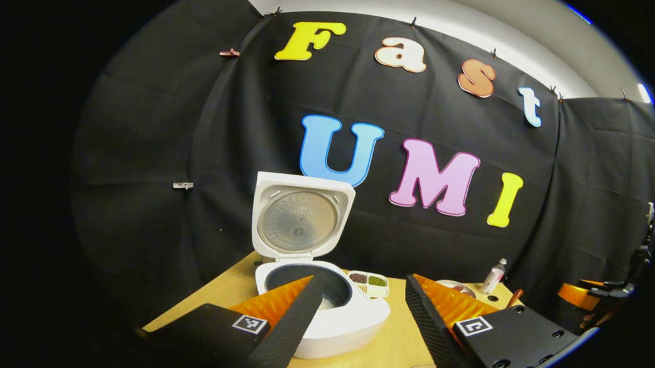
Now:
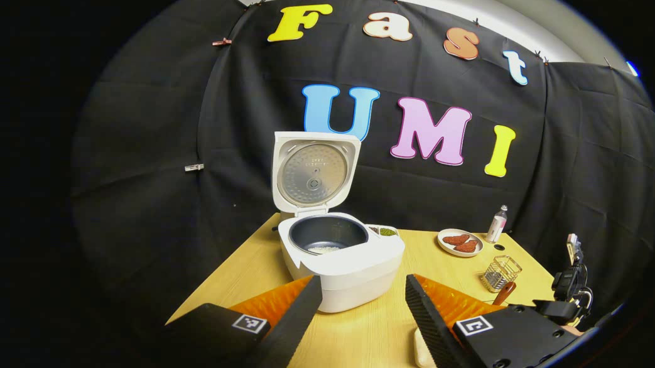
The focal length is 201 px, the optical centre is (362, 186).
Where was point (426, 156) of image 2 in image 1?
[426, 205]
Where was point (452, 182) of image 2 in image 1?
[451, 232]
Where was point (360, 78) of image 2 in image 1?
[365, 113]
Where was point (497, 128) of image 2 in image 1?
[505, 176]
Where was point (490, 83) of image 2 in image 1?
[503, 124]
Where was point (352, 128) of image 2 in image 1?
[350, 169]
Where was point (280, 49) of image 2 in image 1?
[286, 69]
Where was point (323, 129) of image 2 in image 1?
[318, 167]
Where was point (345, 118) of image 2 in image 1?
[344, 157]
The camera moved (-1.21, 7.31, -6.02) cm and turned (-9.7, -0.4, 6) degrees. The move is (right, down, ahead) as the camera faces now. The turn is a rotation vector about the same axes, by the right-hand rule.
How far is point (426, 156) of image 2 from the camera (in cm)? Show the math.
In image 1: (426, 205)
Lens distortion: small
With the camera's turn undone = (426, 205) rotated by (9.7, 0.4, -6) degrees = (427, 164)
Disparity in y = 164 - 156 = 8 px, too small to triangulate
Depth by eye ≈ 87.2 cm
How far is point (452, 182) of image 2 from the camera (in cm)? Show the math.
In image 1: (451, 232)
Lens distortion: too large to triangulate
Depth by eye ≈ 91.1 cm
